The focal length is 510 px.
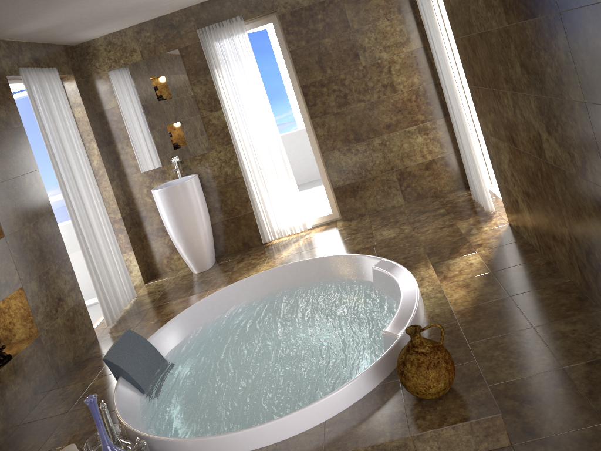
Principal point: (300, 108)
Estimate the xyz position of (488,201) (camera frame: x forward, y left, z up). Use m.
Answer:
(4.07, -1.50, -0.74)

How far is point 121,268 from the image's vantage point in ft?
15.3

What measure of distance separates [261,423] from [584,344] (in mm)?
1467

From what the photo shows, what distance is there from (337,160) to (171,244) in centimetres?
193

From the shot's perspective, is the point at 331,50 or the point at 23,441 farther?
the point at 331,50

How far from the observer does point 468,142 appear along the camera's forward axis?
404cm

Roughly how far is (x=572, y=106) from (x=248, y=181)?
3479 millimetres

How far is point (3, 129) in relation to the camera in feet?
12.3

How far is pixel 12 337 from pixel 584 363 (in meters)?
3.48

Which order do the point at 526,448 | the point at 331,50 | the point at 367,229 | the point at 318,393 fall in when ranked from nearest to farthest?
the point at 526,448 → the point at 318,393 → the point at 367,229 → the point at 331,50

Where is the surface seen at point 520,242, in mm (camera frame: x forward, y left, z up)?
(3400, -1473, -894)

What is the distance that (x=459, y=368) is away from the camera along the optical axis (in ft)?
7.00

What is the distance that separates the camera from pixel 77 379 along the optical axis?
3441 mm

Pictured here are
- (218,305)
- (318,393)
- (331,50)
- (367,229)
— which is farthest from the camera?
(331,50)

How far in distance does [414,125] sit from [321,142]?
925mm

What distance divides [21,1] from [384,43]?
10.1 feet

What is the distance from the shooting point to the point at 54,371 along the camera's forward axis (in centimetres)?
350

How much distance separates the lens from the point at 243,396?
2.51m

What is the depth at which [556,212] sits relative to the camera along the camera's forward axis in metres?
2.65

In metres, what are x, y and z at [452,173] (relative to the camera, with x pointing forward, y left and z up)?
(4.95, -1.48, -0.63)

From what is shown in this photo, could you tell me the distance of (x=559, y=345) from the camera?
2.27m

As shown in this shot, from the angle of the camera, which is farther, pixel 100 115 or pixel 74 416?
pixel 100 115

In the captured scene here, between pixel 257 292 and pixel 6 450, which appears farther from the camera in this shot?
pixel 257 292
